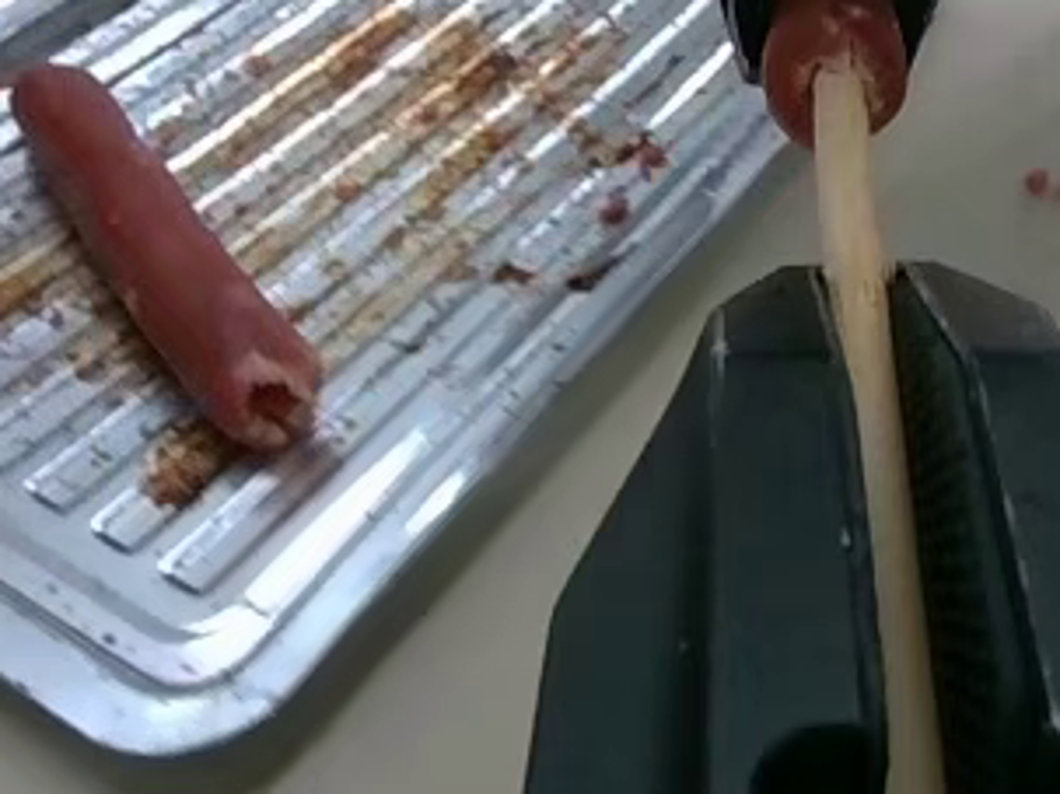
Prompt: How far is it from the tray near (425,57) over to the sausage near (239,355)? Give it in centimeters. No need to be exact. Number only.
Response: 9

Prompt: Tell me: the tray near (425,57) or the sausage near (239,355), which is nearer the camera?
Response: sausage

